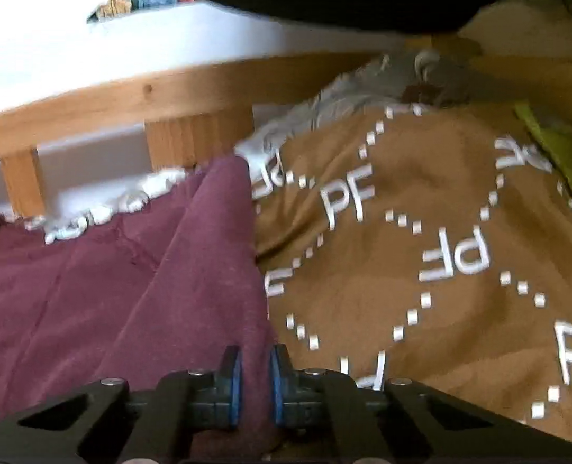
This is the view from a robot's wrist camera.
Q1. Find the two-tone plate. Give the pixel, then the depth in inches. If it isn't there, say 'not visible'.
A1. not visible

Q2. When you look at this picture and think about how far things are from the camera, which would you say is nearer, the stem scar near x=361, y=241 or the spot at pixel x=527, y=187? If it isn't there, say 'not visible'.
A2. not visible

